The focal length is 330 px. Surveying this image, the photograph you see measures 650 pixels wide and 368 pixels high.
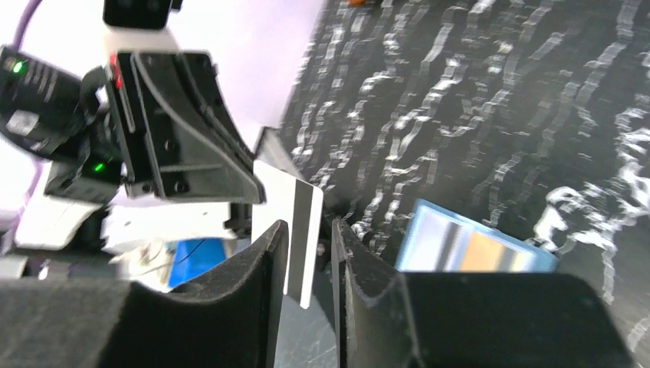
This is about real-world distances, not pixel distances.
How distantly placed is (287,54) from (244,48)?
9.5 centimetres

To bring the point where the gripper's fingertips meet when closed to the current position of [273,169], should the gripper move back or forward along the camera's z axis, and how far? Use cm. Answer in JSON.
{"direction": "forward", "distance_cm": 4.6}

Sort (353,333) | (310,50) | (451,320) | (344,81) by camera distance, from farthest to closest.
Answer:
(310,50), (344,81), (353,333), (451,320)

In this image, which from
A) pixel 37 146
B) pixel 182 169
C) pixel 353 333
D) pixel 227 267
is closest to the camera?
pixel 353 333

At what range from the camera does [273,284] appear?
10.5 cm

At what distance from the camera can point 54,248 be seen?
45.0 centimetres

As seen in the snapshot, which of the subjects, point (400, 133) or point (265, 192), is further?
point (400, 133)

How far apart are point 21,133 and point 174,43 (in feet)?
0.43

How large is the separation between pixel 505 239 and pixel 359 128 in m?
0.28

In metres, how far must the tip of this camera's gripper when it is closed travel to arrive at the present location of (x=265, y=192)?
0.06

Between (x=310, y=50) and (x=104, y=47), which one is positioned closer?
(x=104, y=47)

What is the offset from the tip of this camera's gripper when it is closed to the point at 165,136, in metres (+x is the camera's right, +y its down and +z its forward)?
(-0.099, -0.052, 0.072)

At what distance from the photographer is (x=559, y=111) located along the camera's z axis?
0.29 m

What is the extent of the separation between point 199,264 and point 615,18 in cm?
89.7

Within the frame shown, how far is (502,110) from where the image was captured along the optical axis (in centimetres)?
33.2

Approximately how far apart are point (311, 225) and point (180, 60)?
146mm

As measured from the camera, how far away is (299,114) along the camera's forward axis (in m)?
0.69

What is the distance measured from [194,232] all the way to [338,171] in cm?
24.6

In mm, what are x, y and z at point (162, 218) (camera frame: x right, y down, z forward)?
(-248, 47, 504)

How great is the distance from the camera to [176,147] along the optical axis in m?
0.23

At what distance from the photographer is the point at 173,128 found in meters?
0.22

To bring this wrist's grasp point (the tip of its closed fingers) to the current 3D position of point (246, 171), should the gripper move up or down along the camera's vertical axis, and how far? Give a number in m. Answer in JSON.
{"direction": "up", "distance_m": 0.027}

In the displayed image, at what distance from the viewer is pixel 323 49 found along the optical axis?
645 mm

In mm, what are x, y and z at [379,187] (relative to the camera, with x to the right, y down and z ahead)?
(76, 0, 464)

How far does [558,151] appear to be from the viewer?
28.5 centimetres

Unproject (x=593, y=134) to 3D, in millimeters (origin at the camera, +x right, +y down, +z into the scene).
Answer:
(216, -43, 265)

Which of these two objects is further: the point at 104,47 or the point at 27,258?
the point at 27,258
